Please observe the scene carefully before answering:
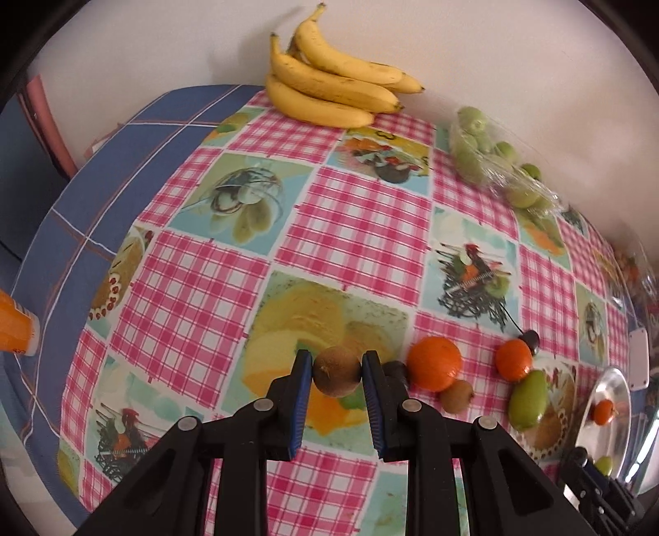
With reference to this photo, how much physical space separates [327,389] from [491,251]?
0.726ft

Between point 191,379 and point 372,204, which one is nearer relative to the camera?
point 191,379

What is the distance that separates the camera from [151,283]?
17.8cm

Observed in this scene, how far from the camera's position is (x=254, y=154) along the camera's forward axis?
0.243 meters

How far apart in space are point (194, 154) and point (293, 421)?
311 millimetres

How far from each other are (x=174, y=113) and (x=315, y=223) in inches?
14.16

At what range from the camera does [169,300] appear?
0.175 m

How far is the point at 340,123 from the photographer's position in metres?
0.267

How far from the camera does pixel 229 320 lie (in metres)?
0.175

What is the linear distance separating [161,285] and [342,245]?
0.524 feet

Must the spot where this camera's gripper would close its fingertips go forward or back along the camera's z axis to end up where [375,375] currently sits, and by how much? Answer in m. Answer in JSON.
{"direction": "back", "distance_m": 0.040}

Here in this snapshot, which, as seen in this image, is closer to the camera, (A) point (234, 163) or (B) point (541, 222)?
(A) point (234, 163)

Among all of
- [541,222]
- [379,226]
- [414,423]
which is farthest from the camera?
[541,222]

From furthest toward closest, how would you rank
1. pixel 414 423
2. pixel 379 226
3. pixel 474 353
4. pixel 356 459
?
1. pixel 379 226
2. pixel 474 353
3. pixel 356 459
4. pixel 414 423

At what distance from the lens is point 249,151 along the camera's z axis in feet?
0.805

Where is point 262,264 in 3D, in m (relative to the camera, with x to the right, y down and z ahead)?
(-0.057, -0.020, 0.194)

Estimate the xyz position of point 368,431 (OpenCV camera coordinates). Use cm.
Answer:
(2.4, 9.8, 15.6)

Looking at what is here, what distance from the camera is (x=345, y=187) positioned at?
234 millimetres

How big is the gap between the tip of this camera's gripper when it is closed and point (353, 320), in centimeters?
5.8

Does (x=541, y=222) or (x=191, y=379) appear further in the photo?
(x=541, y=222)

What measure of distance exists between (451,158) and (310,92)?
0.205 m

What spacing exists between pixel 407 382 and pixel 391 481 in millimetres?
78

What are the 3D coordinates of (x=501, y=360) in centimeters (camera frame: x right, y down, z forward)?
(13.6, 5.7, 16.8)

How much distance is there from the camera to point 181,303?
17.6cm

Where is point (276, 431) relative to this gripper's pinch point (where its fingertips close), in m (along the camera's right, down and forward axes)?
(-0.017, 0.008, -0.064)

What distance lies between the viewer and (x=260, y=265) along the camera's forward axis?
0.194 meters

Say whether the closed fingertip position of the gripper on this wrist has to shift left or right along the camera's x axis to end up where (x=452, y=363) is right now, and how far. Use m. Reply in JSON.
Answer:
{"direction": "right", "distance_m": 0.079}
